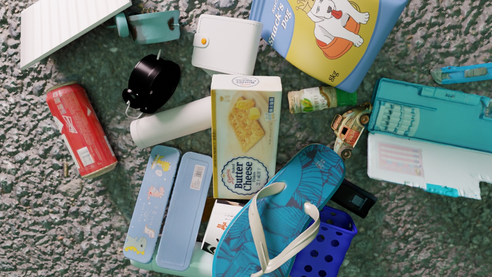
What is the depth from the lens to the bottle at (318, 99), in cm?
59.0
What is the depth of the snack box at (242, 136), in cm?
57.2
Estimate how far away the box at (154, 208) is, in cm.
62.4
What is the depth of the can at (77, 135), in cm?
63.0
